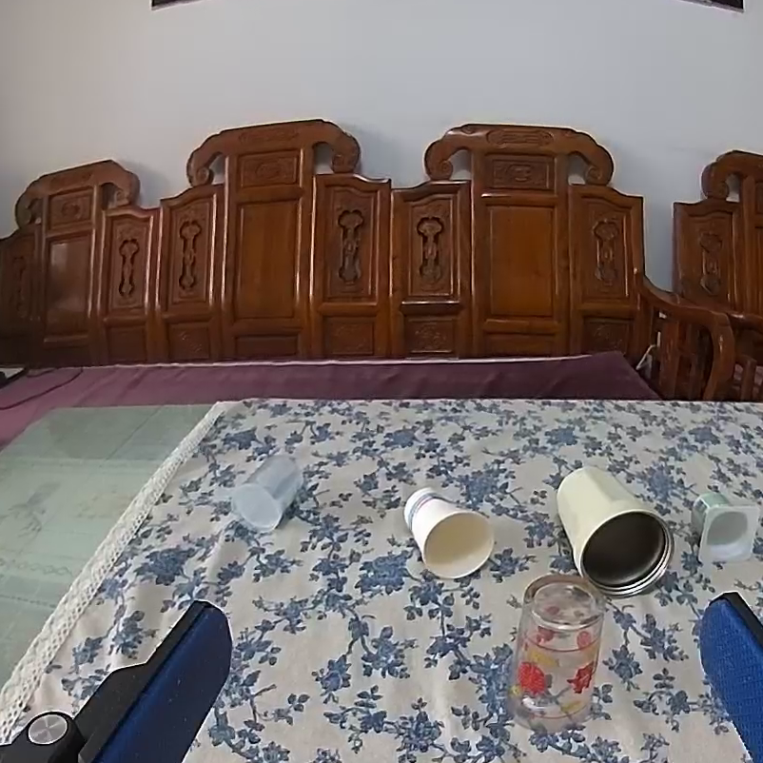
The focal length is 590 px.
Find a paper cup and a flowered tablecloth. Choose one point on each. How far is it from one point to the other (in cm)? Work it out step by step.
Paper cup: pixel (450, 533), depth ~ 53.7 cm
Flowered tablecloth: pixel (316, 647), depth ~ 45.6 cm
Offset across the image ~ 14.0 cm
Depth offset = 53.7 - 45.6 = 8.1 cm
Total distance = sqrt(offset across the image**2 + depth offset**2) = sqrt(14.0**2 + 8.1**2) = 16.2 cm
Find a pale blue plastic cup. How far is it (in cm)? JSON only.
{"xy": [269, 493], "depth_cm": 60.5}
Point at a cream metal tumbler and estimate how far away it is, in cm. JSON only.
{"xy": [610, 533], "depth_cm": 54.2}
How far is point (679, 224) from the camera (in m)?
1.54
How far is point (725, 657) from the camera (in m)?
0.10
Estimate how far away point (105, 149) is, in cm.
144.0
